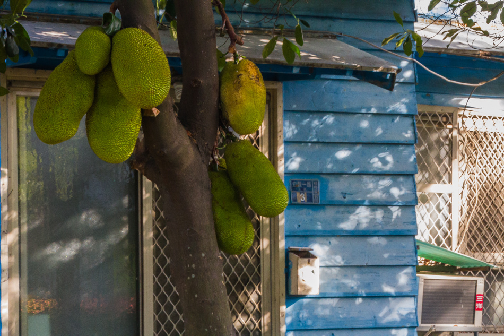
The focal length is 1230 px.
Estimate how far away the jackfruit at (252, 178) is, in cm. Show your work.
Edge pixels: (229, 143), (281, 213)
True span ≈ 40.1 cm
Span in the image = √((281 - 229)² + (213 - 143)²) = 87 px
Distance = focal length × true span / span in the image = 1230 × 40.1 / 87 = 566.9 cm
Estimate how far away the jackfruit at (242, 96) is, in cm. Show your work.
Edge pixels: (242, 58), (244, 134)
True span ≈ 34.8 cm
Span in the image = √((244 - 242)² + (134 - 58)²) = 76 px
Distance = focal length × true span / span in the image = 1230 × 34.8 / 76 = 563.2 cm
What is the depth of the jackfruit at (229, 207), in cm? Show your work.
Edge pixels: (223, 170), (238, 254)
True span ≈ 38.9 cm
Span in the image = √((238 - 223)² + (254 - 170)²) = 85 px
Distance = focal length × true span / span in the image = 1230 × 38.9 / 85 = 562.9 cm
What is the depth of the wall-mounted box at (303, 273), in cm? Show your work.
Edge pixels: (303, 247), (303, 295)
True span ≈ 31.5 cm
Span in the image = 295 - 247 = 48 px
Distance = focal length × true span / span in the image = 1230 × 31.5 / 48 = 807.2 cm
